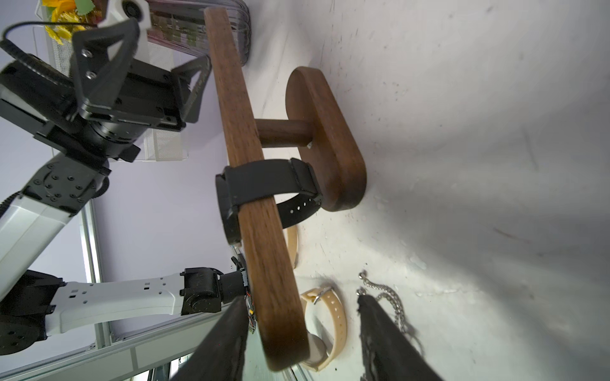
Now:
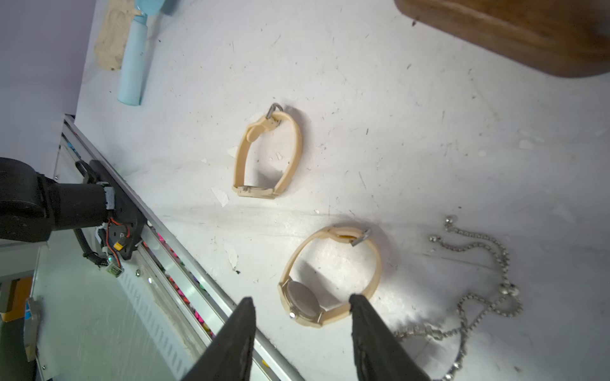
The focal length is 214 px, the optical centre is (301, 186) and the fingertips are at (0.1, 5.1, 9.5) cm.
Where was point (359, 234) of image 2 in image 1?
[317, 294]
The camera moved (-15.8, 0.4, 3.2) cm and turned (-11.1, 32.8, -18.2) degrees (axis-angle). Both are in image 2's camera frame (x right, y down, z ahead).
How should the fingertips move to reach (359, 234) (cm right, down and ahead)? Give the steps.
Same point in image 1: (317, 294)
Lens distortion: small
With the camera's turn undone = (317, 294) rotated by (11.1, -32.8, 18.2) degrees = (157, 238)
Disparity in x = 157 - 359 = -202 px
Pixels from centre = 157 - 301 = -144 px
Depth = (focal length × move right - pixels from centre × move ahead) / disparity = (214 × (-15.8) - (-144) × 3.2) / (-202) = (-3381.2 - (-460.8)) / (-202) = -2920.4 / (-202) = 14.5 cm
Right of the camera ≈ 4.0 cm
Down from the camera ≈ 3.1 cm
Offset = (right, down, depth) - fingertips = (4.0, 3.1, 14.5) - (0.1, 5.1, 9.5) = (3.9, -2.0, 5.0) cm
Would closing now pinch that exact spot? no
